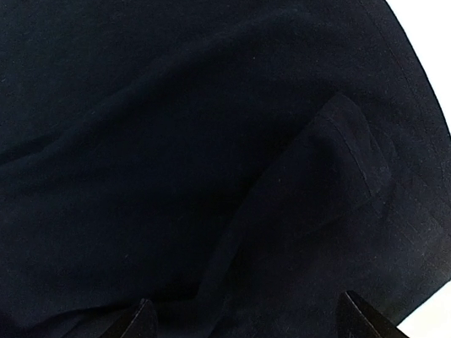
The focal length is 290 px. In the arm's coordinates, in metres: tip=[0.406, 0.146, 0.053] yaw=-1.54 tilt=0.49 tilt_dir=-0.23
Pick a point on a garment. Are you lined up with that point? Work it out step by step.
Garment: pixel (207, 138)
Going straight down, the gripper lands at: (234, 281)
Error right in the image ≈ -0.010 m
Error up in the image ≈ 0.064 m
Image right, in the arm's axes = (cos(yaw), sin(yaw)) = (cos(-1.54), sin(-1.54)) = (0.031, -1.000)
Image up, in the arm's axes = (-sin(yaw), cos(yaw)) = (1.000, 0.031)
Move = error right × image right + error up × image up = -0.010 × (0.031, -1.000) + 0.064 × (1.000, 0.031) = (0.064, 0.012) m
Target = tip + move = (0.406, 0.146) + (0.064, 0.012) = (0.470, 0.158) m
Length of the move = √(0.064² + 0.012²) = 0.065 m
Lined up (within 0.02 m)? 0.065 ≥ 0.02, so no
